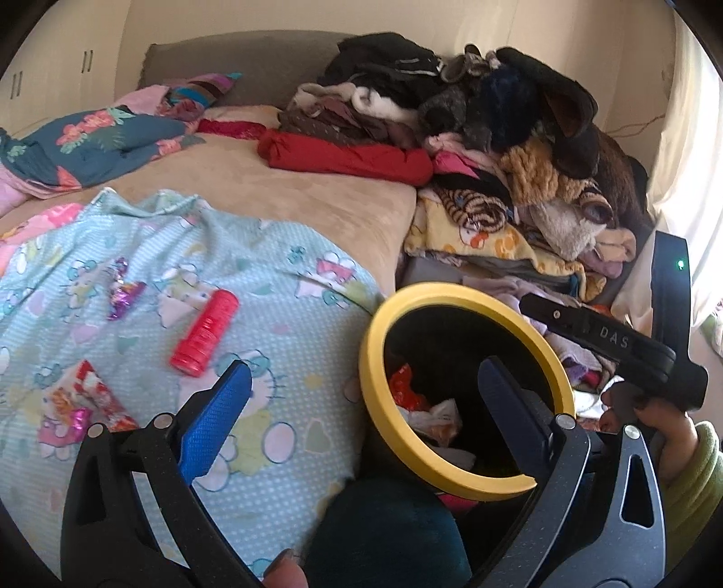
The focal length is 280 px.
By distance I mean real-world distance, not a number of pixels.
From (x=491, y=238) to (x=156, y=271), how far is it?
87.0 centimetres

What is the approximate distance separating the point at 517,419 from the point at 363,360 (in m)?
0.18

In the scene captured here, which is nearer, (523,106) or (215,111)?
(523,106)

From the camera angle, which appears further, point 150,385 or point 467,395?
point 467,395

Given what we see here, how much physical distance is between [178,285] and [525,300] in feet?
1.21

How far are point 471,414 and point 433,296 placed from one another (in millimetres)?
212

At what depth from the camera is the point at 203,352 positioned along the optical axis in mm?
212

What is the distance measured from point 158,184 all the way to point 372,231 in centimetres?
55.5

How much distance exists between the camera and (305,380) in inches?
9.60

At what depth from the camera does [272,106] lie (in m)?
1.18

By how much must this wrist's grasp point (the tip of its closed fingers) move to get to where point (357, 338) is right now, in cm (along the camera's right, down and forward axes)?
(-0.4, 2.2, 18.1)

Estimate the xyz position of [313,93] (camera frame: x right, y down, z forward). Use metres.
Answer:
(-0.166, -0.674, 0.788)

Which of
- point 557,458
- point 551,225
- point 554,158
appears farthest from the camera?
point 551,225

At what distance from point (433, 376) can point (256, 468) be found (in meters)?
0.34

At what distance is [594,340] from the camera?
0.13m

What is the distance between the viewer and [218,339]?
23.5 centimetres

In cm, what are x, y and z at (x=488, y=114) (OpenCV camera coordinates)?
(39.5, -53.9, 67.5)

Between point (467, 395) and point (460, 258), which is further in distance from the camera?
point (460, 258)

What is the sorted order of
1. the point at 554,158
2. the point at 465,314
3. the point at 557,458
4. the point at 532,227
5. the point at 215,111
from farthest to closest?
the point at 215,111 → the point at 532,227 → the point at 554,158 → the point at 465,314 → the point at 557,458

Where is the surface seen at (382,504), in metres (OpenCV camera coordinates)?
(0.016, 0.162, 0.161)

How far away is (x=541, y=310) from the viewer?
0.18 meters

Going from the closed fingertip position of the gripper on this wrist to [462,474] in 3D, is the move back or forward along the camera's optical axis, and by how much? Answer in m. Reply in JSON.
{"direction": "forward", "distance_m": 0.038}

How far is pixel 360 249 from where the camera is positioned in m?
0.47

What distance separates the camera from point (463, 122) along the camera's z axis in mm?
726

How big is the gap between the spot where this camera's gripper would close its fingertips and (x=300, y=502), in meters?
0.14

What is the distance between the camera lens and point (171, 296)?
27.4cm

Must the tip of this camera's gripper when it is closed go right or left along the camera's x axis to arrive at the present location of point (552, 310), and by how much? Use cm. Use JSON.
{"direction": "right", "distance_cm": 13.9}
